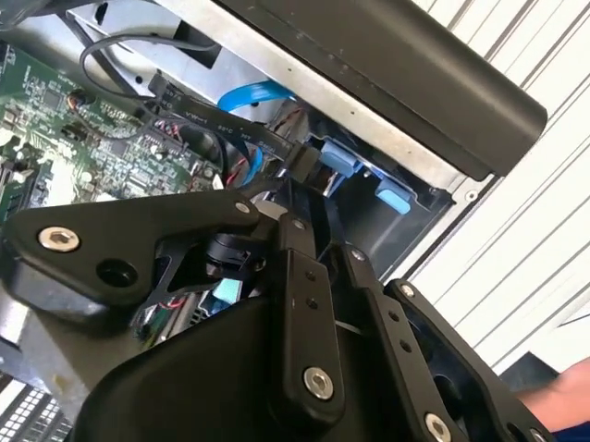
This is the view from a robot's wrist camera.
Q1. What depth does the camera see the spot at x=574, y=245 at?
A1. around 34.8 centimeters

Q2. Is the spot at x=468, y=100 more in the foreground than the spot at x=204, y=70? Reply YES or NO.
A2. YES

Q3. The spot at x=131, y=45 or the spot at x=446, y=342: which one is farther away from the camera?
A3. the spot at x=131, y=45

